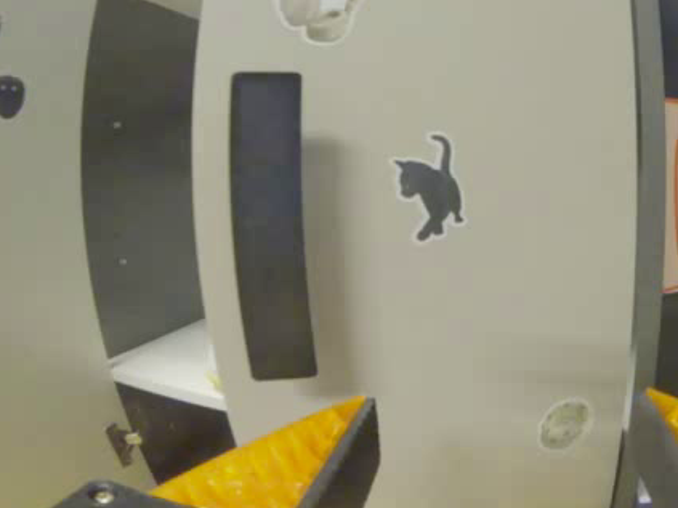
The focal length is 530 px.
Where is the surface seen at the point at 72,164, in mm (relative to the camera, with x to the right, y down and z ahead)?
(-265, -83, 444)

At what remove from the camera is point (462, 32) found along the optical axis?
26.9 centimetres

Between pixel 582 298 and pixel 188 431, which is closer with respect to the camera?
pixel 582 298

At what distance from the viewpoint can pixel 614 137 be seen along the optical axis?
27.6 cm

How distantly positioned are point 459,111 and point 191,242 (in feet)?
1.576

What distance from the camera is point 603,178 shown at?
0.929 ft

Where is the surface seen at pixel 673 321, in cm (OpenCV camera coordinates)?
(49.3, 13.3, 65.0)

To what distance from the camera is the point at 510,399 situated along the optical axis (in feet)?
1.056

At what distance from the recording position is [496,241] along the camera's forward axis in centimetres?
29.8

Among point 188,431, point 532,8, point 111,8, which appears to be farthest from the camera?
point 188,431

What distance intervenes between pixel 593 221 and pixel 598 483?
0.799 ft

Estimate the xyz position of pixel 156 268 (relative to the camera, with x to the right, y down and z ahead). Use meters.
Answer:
(-0.226, 0.025, 0.603)

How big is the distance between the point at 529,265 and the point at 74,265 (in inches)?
16.13

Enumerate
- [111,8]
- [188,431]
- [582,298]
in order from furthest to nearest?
[188,431] → [111,8] → [582,298]

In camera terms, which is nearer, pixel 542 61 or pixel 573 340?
pixel 542 61

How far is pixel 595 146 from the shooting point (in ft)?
0.915

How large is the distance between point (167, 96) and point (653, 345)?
59.3 centimetres

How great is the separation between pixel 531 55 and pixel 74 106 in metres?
0.411

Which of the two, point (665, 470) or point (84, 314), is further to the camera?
point (84, 314)

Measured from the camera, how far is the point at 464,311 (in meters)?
0.310

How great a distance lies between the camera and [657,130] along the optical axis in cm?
27.1

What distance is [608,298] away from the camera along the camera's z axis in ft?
0.984

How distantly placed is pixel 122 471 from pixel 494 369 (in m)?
0.433
